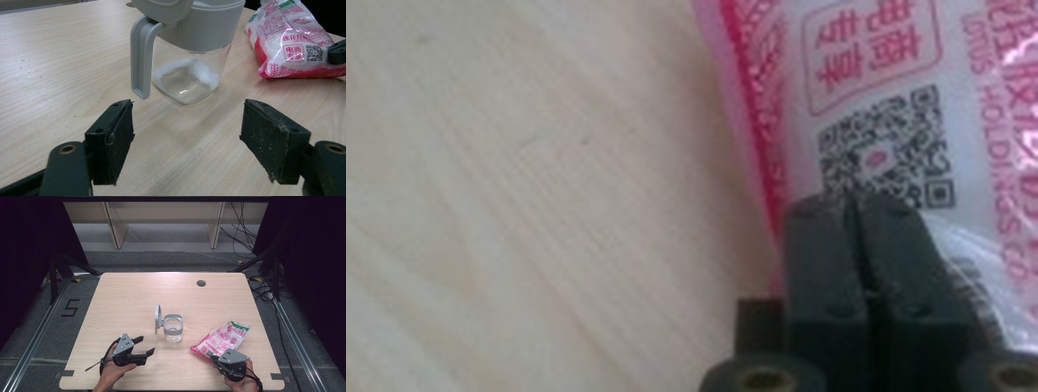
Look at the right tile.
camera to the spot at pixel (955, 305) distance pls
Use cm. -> 7.6 cm
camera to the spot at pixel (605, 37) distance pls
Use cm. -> 18.0 cm
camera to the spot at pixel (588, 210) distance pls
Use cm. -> 15.7 cm
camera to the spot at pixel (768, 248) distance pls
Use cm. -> 15.4 cm
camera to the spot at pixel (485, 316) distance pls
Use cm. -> 14.5 cm
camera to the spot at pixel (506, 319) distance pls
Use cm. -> 14.5 cm
